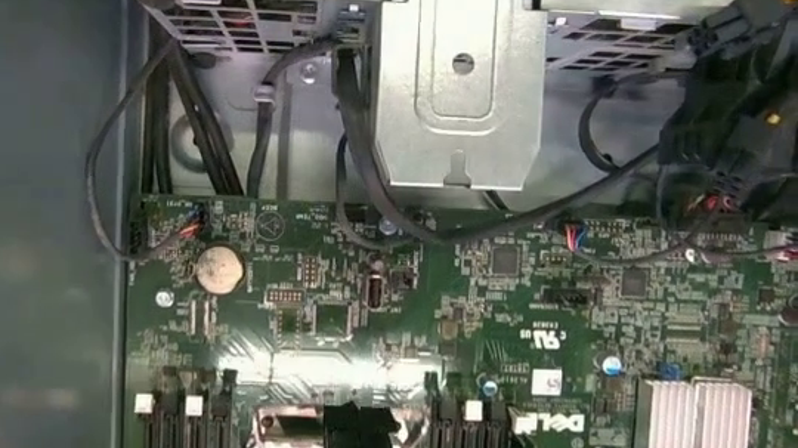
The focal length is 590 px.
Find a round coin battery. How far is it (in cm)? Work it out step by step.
Location: (220, 269)
Opposite edges: (201, 287), (236, 253)
Apparent size = sqrt((236 - 201)^2 + (287 - 253)^2) = 49 px
Actual size: about 2.1 cm
Depth = focal length * actual size / apparent size = 590 * 2.1 / 49 = 25.3 cm
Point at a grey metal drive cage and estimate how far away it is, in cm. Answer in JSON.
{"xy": [458, 68], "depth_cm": 17.4}
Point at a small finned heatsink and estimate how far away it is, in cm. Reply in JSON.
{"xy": [695, 422], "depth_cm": 25.4}
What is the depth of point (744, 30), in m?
0.16
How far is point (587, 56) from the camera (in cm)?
23.1
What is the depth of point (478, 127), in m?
0.17
